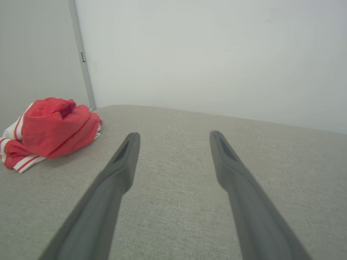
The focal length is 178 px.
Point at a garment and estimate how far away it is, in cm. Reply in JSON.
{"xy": [50, 132], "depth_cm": 25.4}
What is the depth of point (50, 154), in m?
0.270
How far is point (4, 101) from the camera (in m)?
0.445
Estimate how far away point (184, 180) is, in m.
0.269
